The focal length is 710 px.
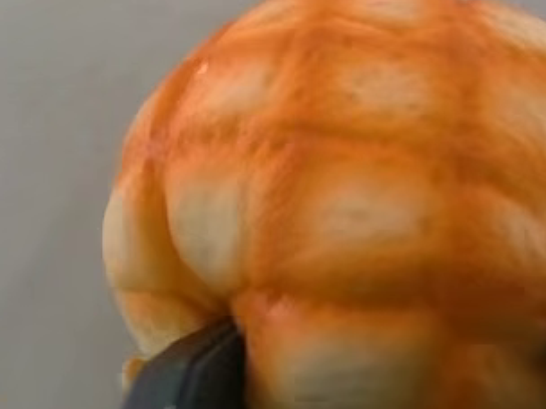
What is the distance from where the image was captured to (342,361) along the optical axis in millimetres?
75

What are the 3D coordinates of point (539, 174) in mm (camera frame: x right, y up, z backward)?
(32, 4, -81)

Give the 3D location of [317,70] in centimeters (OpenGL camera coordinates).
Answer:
(0.5, 1.6, -8.4)

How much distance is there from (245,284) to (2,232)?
0.246 ft

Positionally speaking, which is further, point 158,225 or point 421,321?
point 158,225

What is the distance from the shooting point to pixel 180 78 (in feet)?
0.327

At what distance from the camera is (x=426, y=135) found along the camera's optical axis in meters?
0.079

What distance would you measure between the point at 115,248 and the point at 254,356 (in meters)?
0.029

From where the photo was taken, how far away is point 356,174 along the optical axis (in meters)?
0.078

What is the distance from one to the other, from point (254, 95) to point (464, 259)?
3.2 centimetres

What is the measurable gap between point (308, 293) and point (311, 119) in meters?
0.020

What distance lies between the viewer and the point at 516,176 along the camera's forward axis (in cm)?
7.9

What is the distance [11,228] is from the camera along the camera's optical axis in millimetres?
141

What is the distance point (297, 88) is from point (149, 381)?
0.037m

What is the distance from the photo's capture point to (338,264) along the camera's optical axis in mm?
76

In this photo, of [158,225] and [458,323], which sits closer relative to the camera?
[458,323]

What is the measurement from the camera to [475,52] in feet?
0.273

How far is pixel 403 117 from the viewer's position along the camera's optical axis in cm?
8.0

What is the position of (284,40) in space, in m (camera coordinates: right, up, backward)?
(0.002, 0.020, -0.090)
